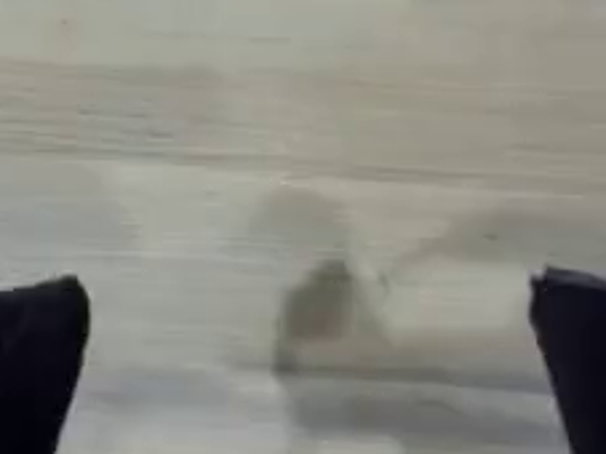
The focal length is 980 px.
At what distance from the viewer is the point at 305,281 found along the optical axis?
43.8cm

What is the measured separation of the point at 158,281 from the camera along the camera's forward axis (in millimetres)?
445

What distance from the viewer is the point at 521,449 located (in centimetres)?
42.6

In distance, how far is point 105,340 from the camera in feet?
1.462

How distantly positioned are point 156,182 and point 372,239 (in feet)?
0.334

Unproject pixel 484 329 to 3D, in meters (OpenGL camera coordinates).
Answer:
(0.080, -0.045, -0.429)

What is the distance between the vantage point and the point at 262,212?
0.441m

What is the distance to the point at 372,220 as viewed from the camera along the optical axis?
0.436 metres

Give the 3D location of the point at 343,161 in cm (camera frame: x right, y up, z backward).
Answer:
(1.8, 2.9, -43.8)

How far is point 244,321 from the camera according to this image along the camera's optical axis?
440 mm

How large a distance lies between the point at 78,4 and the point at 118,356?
16.4 cm

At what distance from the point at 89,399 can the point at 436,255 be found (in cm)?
17.0

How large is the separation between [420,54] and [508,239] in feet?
0.298

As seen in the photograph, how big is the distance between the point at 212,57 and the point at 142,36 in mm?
34

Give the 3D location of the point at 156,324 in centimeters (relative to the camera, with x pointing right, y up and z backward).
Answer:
(-6.7, -4.4, -44.4)

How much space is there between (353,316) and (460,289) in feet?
0.159

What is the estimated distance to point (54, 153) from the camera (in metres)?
0.452

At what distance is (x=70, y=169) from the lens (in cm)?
45.1
